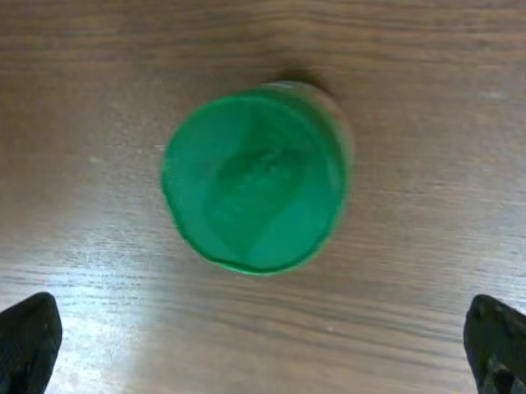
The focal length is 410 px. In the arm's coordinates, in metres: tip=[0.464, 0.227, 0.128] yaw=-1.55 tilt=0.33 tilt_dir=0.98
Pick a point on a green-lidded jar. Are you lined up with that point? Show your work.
Green-lidded jar: at (256, 165)
Spot straight below the gripper: (294, 239)
Gap right in the image: about -0.013 m
Gap up in the image: about 0.025 m
Image right, in the arm's axes = (cos(yaw), sin(yaw)) = (cos(-1.55), sin(-1.55)) = (0.021, -1.000)
Image up, in the arm's axes = (-sin(yaw), cos(yaw)) = (1.000, 0.021)
Move = gap right * image right + gap up * image up = -0.013 * (0.021, -1.000) + 0.025 * (1.000, 0.021) = (0.025, 0.014) m
Target = tip + move = (0.464, 0.227) + (0.025, 0.014) = (0.489, 0.241) m
Distance to move = sqrt(0.025^2 + 0.014^2) = 0.029 m
Lined up (within 0.02 m)? 0.029 >= 0.02, so no
